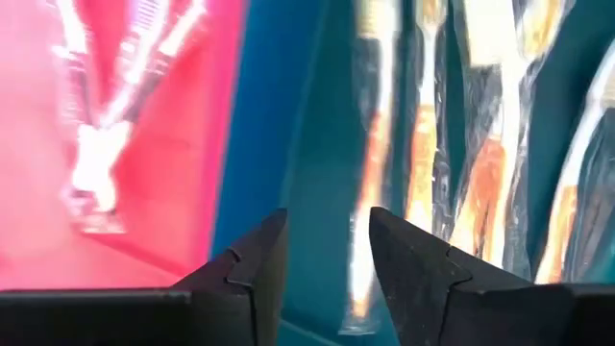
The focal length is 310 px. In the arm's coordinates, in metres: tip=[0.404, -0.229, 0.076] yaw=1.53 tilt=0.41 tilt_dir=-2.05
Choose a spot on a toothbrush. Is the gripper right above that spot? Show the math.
Toothbrush: at (426, 155)
Going straight down, the gripper lands at: (370, 184)
Gap right in the image ~ 0.026 m
Gap up in the image ~ 0.017 m
Image right, in the arm's axes = (cos(yaw), sin(yaw)) = (cos(1.53), sin(1.53)) = (0.041, 0.999)
Image up, in the arm's axes = (-sin(yaw), cos(yaw)) = (-0.999, 0.041)
Move = gap right * image right + gap up * image up = 0.026 * (0.041, 0.999) + 0.017 * (-0.999, 0.041) = (-0.016, 0.027) m
New position = tip + move = (0.404, -0.229) + (-0.016, 0.027) = (0.388, -0.202) m
Distance to move = sqrt((-0.016)**2 + 0.027**2) = 0.031 m
Lined up (within 0.02 m)? 0.031 >= 0.02, so no
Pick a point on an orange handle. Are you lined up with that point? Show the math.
Orange handle: at (419, 206)
Going straight down, the gripper lands at: (370, 184)
Gap right in the image ~ 0.025 m
Gap up in the image ~ -0.009 m
Image right, in the arm's axes = (cos(yaw), sin(yaw)) = (cos(1.53), sin(1.53)) = (0.041, 0.999)
Image up, in the arm's axes = (-sin(yaw), cos(yaw)) = (-0.999, 0.041)
Move = gap right * image right + gap up * image up = 0.025 * (0.041, 0.999) + (-0.009) * (-0.999, 0.041) = (0.010, 0.025) m
New position = tip + move = (0.404, -0.229) + (0.010, 0.025) = (0.414, -0.204) m
Distance to move = sqrt(0.010**2 + 0.025**2) = 0.027 m
Lined up (within 0.02 m)? 0.027 >= 0.02, so no
